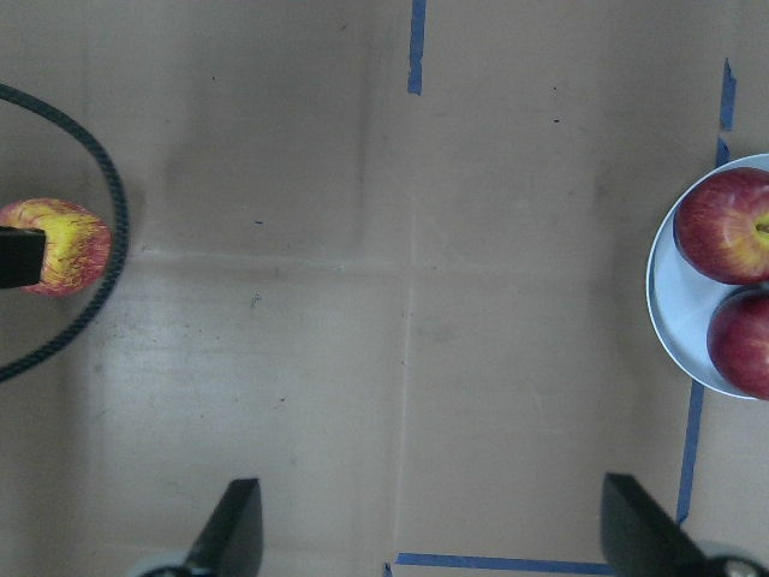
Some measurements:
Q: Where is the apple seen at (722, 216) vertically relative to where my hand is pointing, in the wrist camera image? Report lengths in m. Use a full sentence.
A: The up/down move of the end effector in its own frame that lines it up with the apple seen at (722, 216) is 0.084 m up.
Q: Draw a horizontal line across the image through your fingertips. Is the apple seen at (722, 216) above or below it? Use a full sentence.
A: The apple seen at (722, 216) appears above the fingertips in the image.
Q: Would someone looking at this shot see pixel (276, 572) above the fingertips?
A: No.
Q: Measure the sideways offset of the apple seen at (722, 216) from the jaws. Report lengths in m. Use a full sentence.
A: Compared with the fingertips, the apple seen at (722, 216) sits off to the side by 0.200 m right.
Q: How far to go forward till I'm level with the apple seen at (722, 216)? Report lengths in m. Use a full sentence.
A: Projected onto the approach axis, the distance from the fingertips to the apple seen at (722, 216) comes to 0.205 m.
